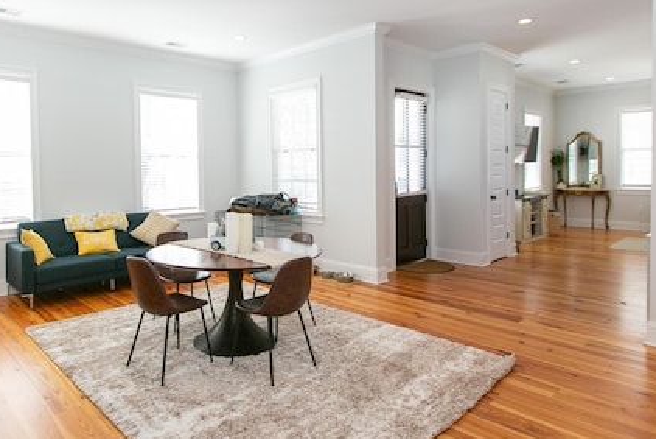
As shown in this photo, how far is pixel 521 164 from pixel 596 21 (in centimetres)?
386

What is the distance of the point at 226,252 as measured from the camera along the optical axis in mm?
3422

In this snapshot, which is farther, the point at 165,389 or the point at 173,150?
the point at 173,150

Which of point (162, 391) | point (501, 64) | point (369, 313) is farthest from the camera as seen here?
point (501, 64)

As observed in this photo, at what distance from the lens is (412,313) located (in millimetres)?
4324

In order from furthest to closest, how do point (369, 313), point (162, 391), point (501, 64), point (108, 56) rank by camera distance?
point (501, 64), point (108, 56), point (369, 313), point (162, 391)

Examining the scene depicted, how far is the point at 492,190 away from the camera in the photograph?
6.40m

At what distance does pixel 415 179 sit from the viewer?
21.3 feet

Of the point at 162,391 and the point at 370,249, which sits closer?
the point at 162,391

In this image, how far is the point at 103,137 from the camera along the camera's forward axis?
5.22m

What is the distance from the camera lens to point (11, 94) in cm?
450

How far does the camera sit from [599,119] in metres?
9.71

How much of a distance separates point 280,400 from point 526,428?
1281 mm

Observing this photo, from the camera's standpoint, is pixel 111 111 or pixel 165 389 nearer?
pixel 165 389

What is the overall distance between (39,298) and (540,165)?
8.99 meters

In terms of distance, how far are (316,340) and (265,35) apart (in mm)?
3449

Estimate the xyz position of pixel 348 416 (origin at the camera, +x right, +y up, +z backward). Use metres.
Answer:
(0.10, -1.03, -2.58)

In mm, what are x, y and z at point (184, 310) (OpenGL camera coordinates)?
(-928, -576, -2936)

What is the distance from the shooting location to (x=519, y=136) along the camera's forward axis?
8478mm

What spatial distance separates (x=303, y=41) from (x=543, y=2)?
99.6 inches

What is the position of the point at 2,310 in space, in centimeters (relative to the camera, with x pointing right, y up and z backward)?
(-306, -86, -413)

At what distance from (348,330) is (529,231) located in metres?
5.68

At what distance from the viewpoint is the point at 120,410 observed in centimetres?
254
